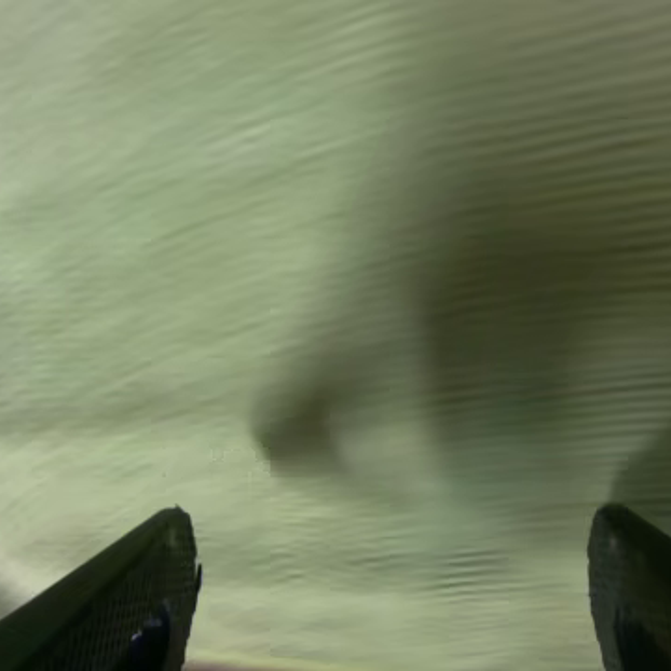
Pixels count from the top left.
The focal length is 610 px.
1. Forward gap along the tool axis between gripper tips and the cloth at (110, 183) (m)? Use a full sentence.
The axial distance from the jaws to the cloth at (110, 183) is 0.027 metres.
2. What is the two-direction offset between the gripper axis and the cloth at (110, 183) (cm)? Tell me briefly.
The gripper should go 4.4 centimetres left and 5.2 centimetres up.
